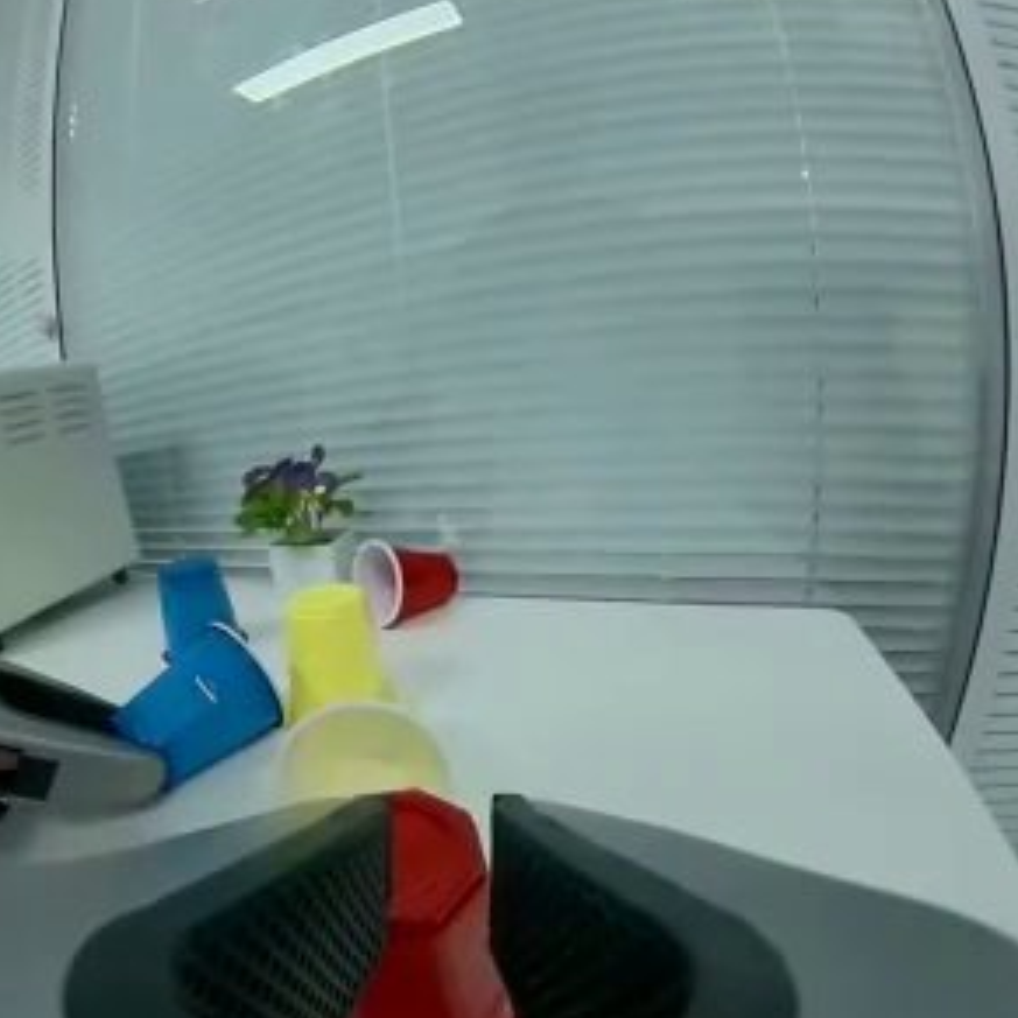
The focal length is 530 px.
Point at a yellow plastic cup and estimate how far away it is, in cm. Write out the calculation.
Position in the image: (323, 624)
Edges: (287, 660), (375, 638)
Size in pixels = sqrt((375 - 287)^2 + (660 - 638)^2) = 91 px
Actual size ≈ 5.3 cm
Depth = focal length * actual size / size in pixels = 530 * 5.3 / 91 = 30.9 cm
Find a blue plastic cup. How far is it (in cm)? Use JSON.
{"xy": [215, 701], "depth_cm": 26.0}
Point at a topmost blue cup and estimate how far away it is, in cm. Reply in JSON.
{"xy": [194, 592], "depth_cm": 39.5}
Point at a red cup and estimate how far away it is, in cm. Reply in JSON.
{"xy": [404, 582], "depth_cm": 42.8}
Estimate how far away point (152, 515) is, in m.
0.677
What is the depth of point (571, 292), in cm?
43.0
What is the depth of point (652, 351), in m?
0.418
